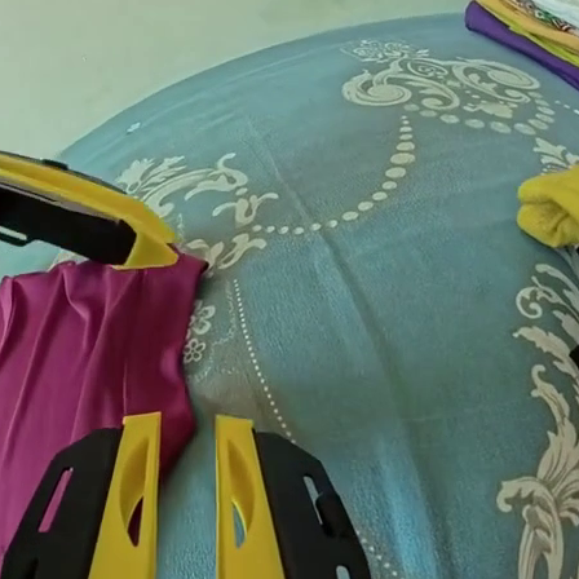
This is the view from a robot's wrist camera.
- viewer distance to the spot at pixel (295, 292) (centimetres): 24.8
- distance from camera to the spot at pixel (36, 263) (centimetres): 41.9
- farther target (the spot at pixel (48, 256), the spot at pixel (352, 283)): spot at pixel (48, 256)
- the spot at pixel (335, 176) ↔ the spot at pixel (352, 283) distance (centimetres): 12.5
- spatial distance the spot at pixel (312, 308) to the spot at pixel (36, 263) (centimetres): 39.2
